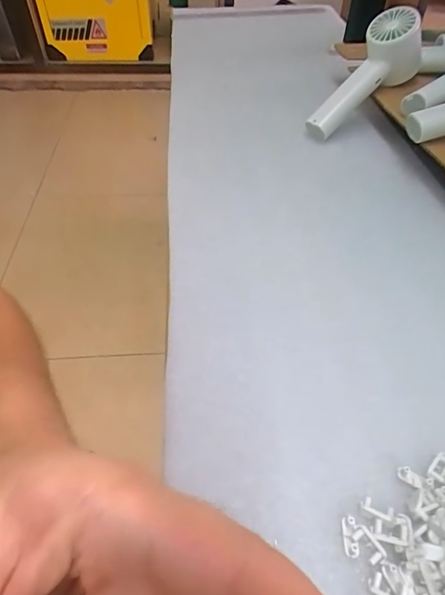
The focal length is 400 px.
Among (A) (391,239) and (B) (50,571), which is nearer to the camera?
(B) (50,571)

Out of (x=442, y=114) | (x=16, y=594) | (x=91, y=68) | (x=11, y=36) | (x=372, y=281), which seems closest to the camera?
(x=16, y=594)

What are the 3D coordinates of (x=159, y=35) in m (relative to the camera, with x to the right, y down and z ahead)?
(-0.317, -1.328, 2.034)

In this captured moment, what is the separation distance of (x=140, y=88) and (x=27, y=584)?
2.263 meters

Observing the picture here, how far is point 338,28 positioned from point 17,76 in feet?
5.393

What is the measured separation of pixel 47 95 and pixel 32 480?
85.28 inches

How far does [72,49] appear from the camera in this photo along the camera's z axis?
1.741 meters

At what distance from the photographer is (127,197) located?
171.8 centimetres

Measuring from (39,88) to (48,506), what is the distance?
2.167 m

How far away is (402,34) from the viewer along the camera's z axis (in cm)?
45.9

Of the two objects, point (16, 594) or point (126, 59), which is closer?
point (16, 594)

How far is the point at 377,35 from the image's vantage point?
476 millimetres

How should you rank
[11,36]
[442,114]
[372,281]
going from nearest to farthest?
[442,114] < [372,281] < [11,36]

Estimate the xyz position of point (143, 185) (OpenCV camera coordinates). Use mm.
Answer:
(-326, -460, 1644)

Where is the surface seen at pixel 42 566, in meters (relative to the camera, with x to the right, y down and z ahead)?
(-0.047, 0.070, 0.105)

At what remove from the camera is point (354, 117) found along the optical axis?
0.485 metres

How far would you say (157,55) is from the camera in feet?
6.290

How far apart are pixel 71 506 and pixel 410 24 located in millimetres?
576

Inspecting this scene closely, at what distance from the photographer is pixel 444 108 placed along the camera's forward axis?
396 millimetres

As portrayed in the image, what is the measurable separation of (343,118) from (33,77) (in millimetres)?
1878

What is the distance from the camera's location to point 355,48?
22.26 inches

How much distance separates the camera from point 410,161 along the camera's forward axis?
1.365ft

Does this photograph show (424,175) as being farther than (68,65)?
No
